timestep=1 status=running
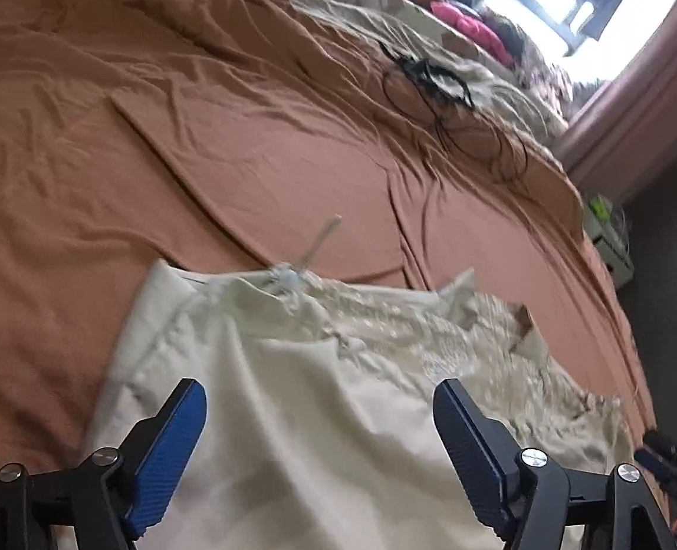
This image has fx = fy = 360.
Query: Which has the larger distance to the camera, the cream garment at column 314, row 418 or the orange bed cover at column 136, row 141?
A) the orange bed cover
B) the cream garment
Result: A) the orange bed cover
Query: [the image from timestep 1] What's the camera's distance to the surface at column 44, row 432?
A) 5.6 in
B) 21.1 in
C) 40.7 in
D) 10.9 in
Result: A) 5.6 in
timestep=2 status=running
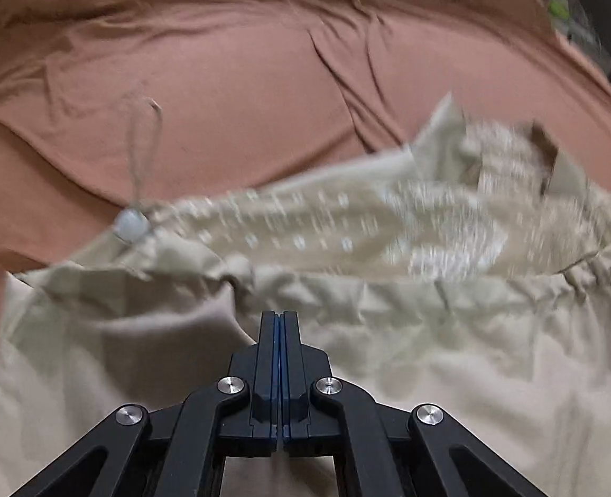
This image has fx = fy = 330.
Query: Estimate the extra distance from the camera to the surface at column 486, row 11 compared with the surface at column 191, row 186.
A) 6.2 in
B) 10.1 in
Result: B) 10.1 in
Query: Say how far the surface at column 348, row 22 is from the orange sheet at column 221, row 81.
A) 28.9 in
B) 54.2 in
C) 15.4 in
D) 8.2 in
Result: D) 8.2 in
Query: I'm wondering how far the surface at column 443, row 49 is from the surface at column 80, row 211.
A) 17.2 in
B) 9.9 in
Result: A) 17.2 in
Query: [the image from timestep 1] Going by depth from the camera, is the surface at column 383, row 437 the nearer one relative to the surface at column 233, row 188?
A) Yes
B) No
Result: A) Yes
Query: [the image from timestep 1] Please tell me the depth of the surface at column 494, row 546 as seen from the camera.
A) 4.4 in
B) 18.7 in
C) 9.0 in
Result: C) 9.0 in
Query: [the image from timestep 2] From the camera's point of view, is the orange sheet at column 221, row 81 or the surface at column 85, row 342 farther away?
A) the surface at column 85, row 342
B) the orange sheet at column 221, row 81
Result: B) the orange sheet at column 221, row 81
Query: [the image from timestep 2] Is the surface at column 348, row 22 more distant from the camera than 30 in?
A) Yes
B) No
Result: B) No
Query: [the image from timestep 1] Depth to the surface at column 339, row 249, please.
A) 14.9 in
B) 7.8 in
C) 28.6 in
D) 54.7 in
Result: A) 14.9 in
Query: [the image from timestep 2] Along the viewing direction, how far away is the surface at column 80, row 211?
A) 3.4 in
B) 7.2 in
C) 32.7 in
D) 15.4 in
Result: B) 7.2 in
